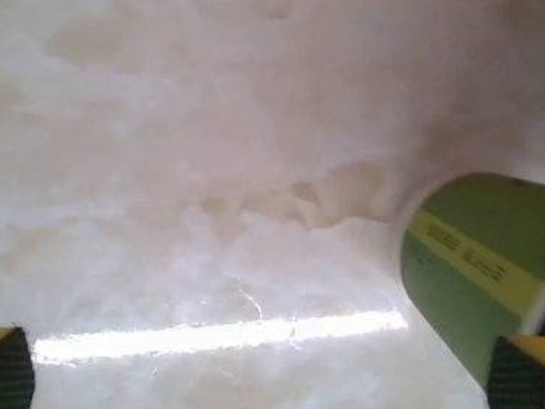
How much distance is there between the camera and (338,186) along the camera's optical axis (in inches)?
9.20

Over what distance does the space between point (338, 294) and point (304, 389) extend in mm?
45

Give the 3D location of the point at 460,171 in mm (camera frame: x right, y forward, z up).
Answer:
(80, 247, 14)

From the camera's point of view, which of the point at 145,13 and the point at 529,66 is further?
the point at 529,66

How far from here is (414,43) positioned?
0.225m

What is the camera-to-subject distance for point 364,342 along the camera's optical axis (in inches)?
10.15

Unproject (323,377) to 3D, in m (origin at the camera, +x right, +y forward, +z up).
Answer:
(0.022, 0.257, -0.075)

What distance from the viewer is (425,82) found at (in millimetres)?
231

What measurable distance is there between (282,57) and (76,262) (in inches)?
4.27

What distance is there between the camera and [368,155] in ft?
0.766

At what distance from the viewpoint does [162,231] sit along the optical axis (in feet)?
0.722

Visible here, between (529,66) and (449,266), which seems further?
(529,66)

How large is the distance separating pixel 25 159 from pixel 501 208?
16.2 cm

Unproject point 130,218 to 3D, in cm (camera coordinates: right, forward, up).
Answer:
(-5.3, 21.6, -0.5)

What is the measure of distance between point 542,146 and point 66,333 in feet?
0.701

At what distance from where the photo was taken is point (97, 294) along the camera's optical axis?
0.220m

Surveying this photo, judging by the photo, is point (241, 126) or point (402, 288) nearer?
point (241, 126)

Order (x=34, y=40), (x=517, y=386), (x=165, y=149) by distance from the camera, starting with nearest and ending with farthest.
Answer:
1. (x=517, y=386)
2. (x=34, y=40)
3. (x=165, y=149)

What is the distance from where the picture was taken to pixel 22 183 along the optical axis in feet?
0.661

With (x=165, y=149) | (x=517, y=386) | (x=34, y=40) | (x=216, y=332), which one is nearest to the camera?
(x=517, y=386)

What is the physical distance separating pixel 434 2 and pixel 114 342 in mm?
183

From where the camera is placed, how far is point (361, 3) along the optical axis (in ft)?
0.705
